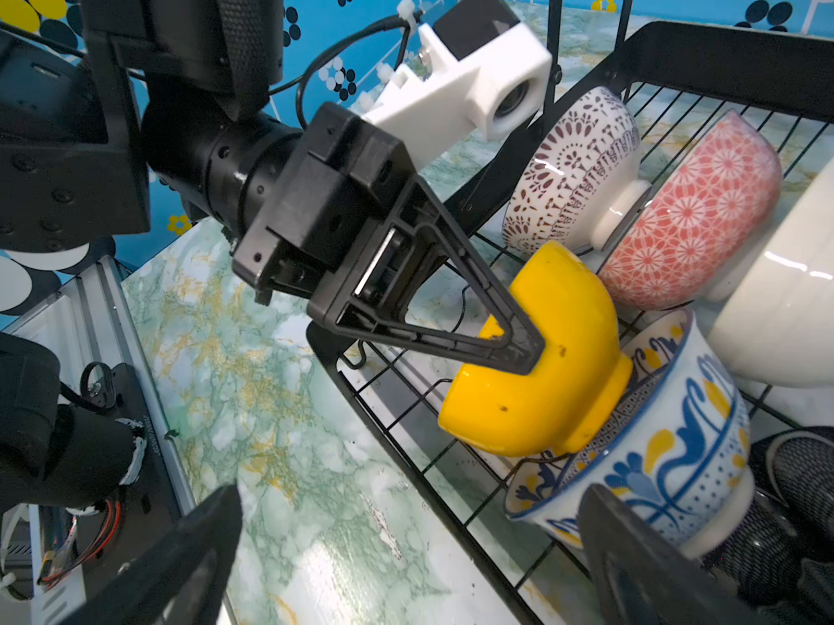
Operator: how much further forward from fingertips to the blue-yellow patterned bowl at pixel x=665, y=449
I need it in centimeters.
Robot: ~2.1cm
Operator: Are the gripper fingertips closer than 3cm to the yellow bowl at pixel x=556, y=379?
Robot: No
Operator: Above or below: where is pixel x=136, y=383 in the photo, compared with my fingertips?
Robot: Above
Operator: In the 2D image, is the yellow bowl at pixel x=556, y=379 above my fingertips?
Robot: Yes
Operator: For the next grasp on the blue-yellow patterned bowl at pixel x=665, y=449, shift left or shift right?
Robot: Right
